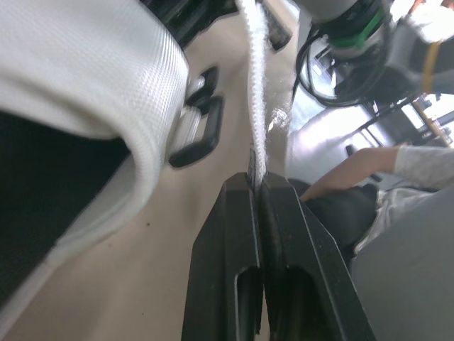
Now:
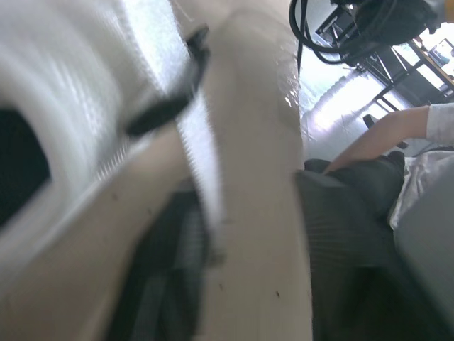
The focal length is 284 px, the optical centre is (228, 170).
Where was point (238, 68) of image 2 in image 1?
[239, 95]
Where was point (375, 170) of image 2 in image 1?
[349, 198]
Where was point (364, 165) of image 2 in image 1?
[340, 193]
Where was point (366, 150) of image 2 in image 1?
[343, 178]
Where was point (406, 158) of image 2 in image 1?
[379, 192]
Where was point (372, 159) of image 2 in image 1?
[348, 188]
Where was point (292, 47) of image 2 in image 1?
[289, 81]
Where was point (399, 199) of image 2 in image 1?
[366, 229]
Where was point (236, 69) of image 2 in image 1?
[237, 97]
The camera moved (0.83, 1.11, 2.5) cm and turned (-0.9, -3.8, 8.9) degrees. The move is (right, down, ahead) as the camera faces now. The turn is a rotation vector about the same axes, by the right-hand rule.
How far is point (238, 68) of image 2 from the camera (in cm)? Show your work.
Same point in image 1: (239, 95)
Lens distortion: small
Without the rotation = (239, 95) rotated by (0.9, 3.8, -8.9) degrees = (246, 88)
Parallax in y = 88 - 68 = 20 px
Pixels from centre = 88 - 170 = -82 px
Depth = (focal length * move down - pixels from centre * move ahead) / parallax = (284 * 1.11 - (-82) * 2.5) / 20 = (315.24 - (-205)) / 20 = 520.24 / 20 = 26.0 cm
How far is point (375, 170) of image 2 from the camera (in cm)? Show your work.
Same point in image 1: (349, 198)
Lens distortion: small
Without the rotation = (349, 198) rotated by (0.9, 3.8, -8.9) degrees = (374, 173)
Parallax in y = 173 - 170 = 3 px, too small to triangulate
Estimated depth ≈ 82.6 cm
